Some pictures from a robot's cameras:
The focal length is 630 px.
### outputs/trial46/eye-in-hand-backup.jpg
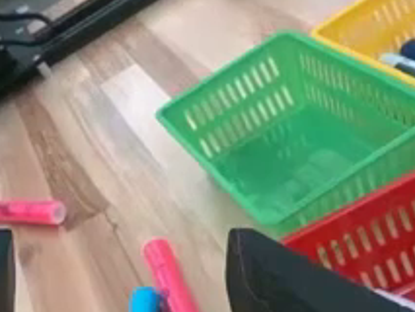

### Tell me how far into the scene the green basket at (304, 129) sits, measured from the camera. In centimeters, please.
47.1 centimeters

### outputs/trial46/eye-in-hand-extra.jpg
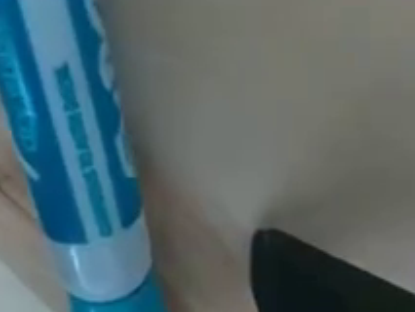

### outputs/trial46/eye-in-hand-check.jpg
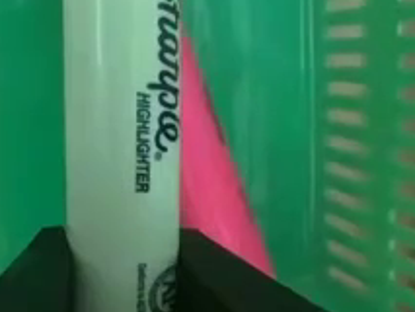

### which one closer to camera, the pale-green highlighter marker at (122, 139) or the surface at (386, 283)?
the pale-green highlighter marker at (122, 139)

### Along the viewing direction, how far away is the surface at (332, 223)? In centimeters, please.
17.9 centimeters

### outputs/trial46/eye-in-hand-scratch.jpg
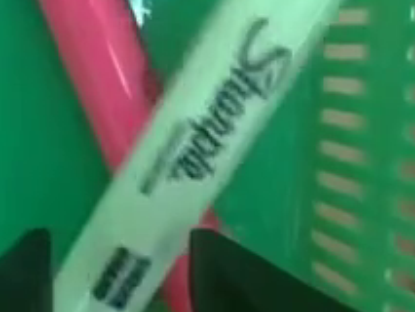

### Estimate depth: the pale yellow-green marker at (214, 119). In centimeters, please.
10.4 centimeters

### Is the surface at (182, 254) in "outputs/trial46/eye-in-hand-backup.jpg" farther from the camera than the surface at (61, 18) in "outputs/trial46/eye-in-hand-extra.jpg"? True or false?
true

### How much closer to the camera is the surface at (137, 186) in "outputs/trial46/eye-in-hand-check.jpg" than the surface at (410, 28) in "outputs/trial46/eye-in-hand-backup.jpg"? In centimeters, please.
38.5 centimeters

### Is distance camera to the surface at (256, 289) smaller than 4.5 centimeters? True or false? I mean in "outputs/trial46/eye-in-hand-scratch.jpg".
false

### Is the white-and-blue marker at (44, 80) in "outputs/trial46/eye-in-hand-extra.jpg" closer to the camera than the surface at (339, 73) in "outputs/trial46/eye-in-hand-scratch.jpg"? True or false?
true

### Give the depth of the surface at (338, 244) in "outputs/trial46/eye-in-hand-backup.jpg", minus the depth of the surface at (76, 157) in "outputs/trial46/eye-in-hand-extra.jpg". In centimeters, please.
24.9 centimeters

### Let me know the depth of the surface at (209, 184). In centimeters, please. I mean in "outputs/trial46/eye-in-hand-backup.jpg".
46.2 centimeters

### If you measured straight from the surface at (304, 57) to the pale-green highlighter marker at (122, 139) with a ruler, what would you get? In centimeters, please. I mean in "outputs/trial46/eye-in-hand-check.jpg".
10.0 centimeters

